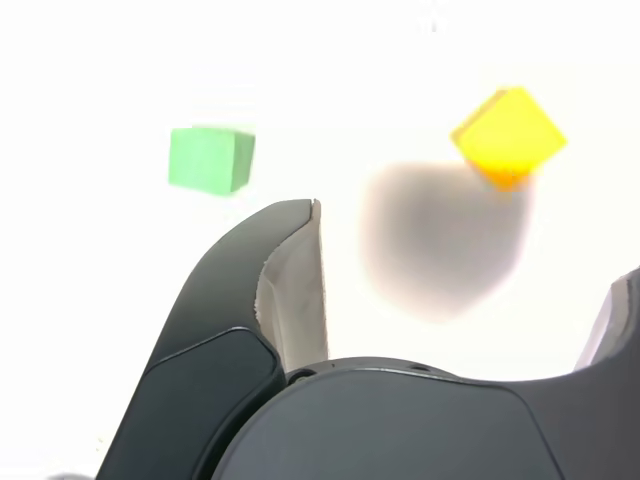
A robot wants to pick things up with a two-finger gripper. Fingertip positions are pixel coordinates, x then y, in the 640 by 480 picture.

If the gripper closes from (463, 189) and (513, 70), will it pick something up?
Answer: Yes

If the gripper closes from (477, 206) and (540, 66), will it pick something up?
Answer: Yes

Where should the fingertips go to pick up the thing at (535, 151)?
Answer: [[464, 98], [541, 179]]

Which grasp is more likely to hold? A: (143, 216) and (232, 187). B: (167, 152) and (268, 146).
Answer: B

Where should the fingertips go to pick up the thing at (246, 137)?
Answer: [[212, 208], [236, 94]]

